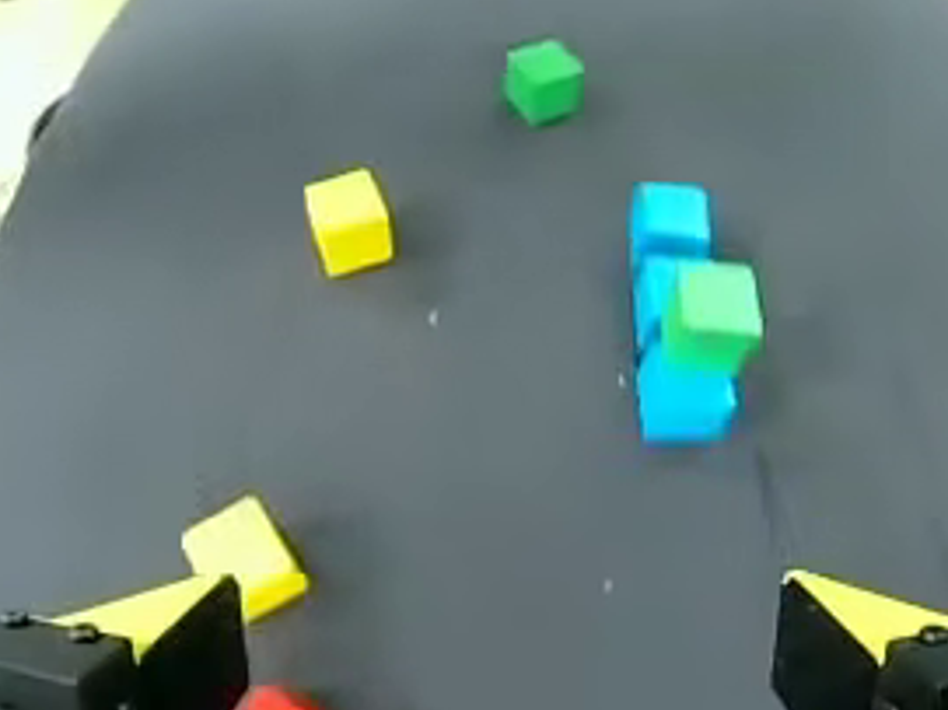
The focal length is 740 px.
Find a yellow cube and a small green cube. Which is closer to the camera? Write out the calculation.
Yellow cube: pixel (348, 211), depth ~ 30.5 cm
Small green cube: pixel (540, 71), depth ~ 36.8 cm
Comparison: 30.5 < 36.8
Closer: yellow cube
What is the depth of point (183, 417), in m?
0.279
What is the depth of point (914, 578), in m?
0.267
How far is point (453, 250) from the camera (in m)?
0.336
